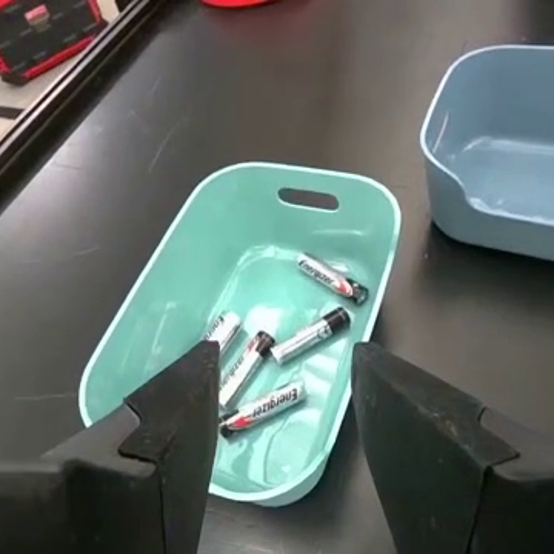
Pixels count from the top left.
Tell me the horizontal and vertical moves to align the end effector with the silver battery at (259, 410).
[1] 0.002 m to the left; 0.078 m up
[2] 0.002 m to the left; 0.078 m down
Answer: [2]
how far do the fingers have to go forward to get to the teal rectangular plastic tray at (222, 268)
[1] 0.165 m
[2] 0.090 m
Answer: [1]
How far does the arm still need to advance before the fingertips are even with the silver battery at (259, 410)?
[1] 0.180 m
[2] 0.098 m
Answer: [2]
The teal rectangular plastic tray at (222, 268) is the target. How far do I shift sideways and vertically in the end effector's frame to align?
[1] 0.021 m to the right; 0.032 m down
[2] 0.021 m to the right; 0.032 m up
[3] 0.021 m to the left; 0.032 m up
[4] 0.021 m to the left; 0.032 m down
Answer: [4]
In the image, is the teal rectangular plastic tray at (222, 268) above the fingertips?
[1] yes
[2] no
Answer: [1]
